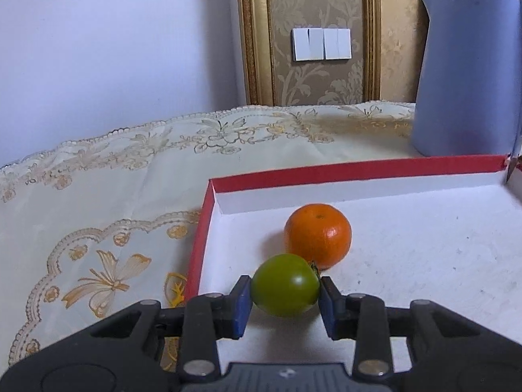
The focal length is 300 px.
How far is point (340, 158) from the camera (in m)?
0.34
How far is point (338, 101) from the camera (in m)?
0.83
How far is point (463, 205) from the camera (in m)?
0.24
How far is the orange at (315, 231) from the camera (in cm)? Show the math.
True span ≈ 4.4 cm
Edges: (289, 217), (348, 250)
Span in the image = √((348 - 289)² + (250 - 217)²) = 68 px
Depth = focal length · true span / span in the image = 300 · 4.4 / 68 = 19.4 cm
